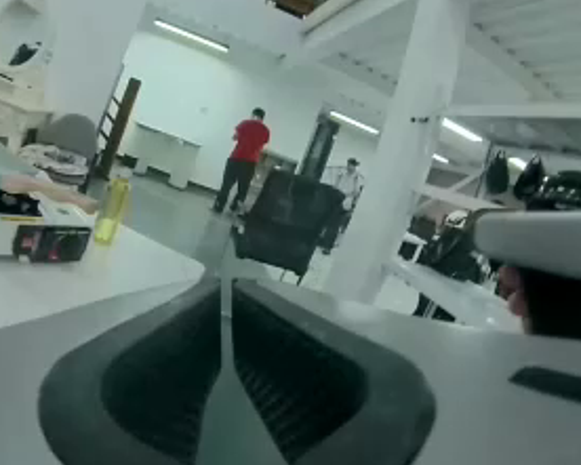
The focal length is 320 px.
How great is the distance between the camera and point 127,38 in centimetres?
183.3

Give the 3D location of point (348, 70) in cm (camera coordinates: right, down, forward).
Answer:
(89.3, -219.5, 408.8)

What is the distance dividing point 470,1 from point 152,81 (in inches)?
166.63

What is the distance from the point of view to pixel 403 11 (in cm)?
205.7

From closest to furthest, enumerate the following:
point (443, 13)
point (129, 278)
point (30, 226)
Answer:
point (30, 226)
point (129, 278)
point (443, 13)

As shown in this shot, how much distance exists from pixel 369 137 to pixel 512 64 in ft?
10.192

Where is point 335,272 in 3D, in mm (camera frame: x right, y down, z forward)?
(287, 256, 2131)

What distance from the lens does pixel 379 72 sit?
4.233 metres

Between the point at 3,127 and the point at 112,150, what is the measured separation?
2.063 meters

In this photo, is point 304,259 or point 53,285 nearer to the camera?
point 53,285

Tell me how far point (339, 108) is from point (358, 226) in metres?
3.853

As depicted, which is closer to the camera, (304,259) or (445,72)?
(445,72)

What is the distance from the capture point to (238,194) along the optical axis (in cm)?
421.1

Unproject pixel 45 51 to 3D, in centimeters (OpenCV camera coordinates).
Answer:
(-174.7, -120.9, 157.1)

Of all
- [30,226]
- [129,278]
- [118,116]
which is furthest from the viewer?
[118,116]

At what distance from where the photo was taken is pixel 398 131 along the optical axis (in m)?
1.810

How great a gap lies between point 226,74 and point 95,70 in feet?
9.778

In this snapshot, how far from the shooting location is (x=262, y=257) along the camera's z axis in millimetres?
2043

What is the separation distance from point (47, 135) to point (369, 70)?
413.9 cm

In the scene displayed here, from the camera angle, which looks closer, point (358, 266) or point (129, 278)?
point (129, 278)

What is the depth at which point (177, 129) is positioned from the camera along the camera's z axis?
446.1 cm

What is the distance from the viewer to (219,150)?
4.798m

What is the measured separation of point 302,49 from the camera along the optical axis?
3766 millimetres
